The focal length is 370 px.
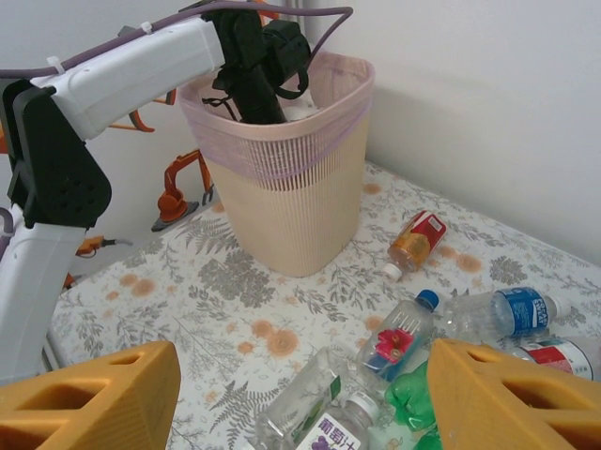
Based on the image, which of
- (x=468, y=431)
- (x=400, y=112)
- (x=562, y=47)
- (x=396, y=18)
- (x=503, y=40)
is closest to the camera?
(x=468, y=431)

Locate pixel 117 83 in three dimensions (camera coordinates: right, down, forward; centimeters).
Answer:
(-17.5, -13.4, 35.1)

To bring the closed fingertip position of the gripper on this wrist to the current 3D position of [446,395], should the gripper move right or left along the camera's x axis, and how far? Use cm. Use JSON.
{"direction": "right", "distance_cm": 3.2}

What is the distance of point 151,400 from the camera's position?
0.079m

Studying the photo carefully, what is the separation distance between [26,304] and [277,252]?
1.131ft

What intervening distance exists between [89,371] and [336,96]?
1.936 feet

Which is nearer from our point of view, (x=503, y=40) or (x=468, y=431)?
(x=468, y=431)

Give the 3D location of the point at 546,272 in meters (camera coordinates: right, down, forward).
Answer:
(0.399, 0.079, 0.598)

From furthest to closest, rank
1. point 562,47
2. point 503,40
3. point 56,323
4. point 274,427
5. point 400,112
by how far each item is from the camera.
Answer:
1. point 400,112
2. point 56,323
3. point 503,40
4. point 562,47
5. point 274,427

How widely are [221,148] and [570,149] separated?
545 millimetres

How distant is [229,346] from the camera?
557 millimetres

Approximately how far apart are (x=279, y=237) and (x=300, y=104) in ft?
0.675

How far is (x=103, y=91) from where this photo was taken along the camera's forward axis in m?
0.345

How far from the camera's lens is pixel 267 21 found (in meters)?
0.776

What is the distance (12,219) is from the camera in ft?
1.160

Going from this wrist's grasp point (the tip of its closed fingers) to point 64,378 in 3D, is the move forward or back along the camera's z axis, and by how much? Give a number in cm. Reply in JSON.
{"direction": "back", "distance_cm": 2.2}

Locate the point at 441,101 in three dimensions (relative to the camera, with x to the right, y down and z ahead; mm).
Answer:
(272, -238, 715)

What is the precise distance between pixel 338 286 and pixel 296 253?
0.093m

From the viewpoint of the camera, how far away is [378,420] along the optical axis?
1.506 feet

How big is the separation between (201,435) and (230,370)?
8.9 centimetres

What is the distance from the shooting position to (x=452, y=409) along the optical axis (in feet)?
0.265

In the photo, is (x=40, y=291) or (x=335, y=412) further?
(x=335, y=412)

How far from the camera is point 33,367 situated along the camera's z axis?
370 mm

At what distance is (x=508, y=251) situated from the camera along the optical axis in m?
0.638

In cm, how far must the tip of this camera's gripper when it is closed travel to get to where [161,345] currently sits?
3.5

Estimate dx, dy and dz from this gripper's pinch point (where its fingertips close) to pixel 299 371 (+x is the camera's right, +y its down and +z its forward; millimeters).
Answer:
(-4, 172, 423)

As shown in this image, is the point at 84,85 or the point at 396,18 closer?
the point at 84,85
